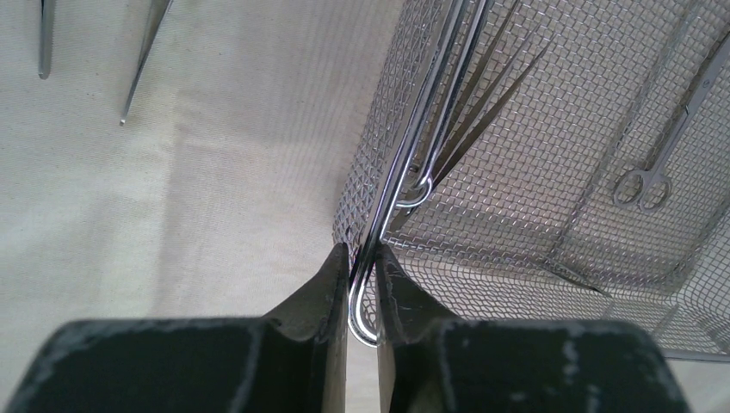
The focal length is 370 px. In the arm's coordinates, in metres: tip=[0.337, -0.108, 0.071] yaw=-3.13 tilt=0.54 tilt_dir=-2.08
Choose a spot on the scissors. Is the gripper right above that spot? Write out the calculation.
Scissors: at (650, 178)
Going straight down, the gripper lands at: (340, 212)
Error right in the picture: about 0.232 m
Error up in the picture: about -0.012 m, ignoring height (the point only appears above the landing spot because of the viewpoint)
Picture right, in the arm's axes = (cos(yaw), sin(yaw)) = (cos(-3.13), sin(-3.13)) = (-1.000, -0.012)
Picture up, in the arm's axes = (-sin(yaw), cos(yaw)) = (0.012, -1.000)
Move = error right * picture right + error up * picture up = 0.232 * (-1.000, -0.012) + (-0.012) * (0.012, -1.000) = (-0.232, 0.009) m
Target = tip + move = (0.337, -0.108) + (-0.232, 0.009) = (0.105, -0.099) m
Distance to move = sqrt((-0.232)^2 + 0.009^2) = 0.232 m
Lined up (within 0.02 m)? 0.232 >= 0.02, so no
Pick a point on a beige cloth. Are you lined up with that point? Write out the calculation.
Beige cloth: at (168, 211)
Going straight down, the gripper lands at: (340, 212)
Error right in the picture: about -0.081 m
Error up in the picture: about 0.003 m
Picture right, in the arm's axes = (cos(yaw), sin(yaw)) = (cos(-3.13), sin(-3.13)) = (-1.000, -0.012)
Picture up, in the arm's axes = (-sin(yaw), cos(yaw)) = (0.012, -1.000)
Move = error right * picture right + error up * picture up = -0.081 * (-1.000, -0.012) + 0.003 * (0.012, -1.000) = (0.081, -0.002) m
Target = tip + move = (0.337, -0.108) + (0.081, -0.002) = (0.418, -0.110) m
Distance to move = sqrt(0.081^2 + (-0.002)^2) = 0.081 m
Lined up (within 0.02 m)? 0.081 >= 0.02, so no
